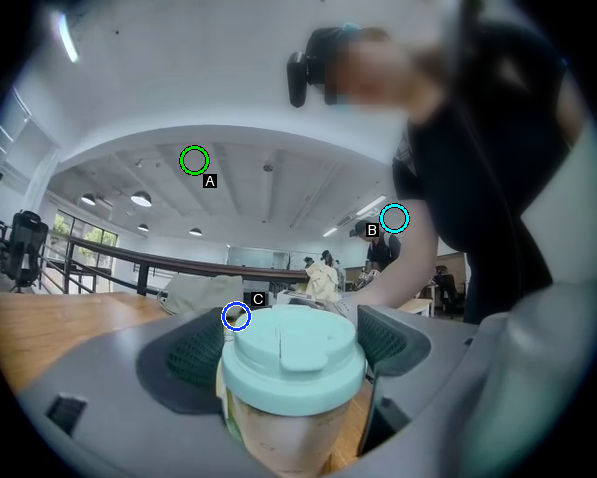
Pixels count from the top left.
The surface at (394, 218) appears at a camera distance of 4.31 m.
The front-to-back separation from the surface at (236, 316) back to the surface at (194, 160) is 2.44 m.
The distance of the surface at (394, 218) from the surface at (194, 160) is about 6.38 m.
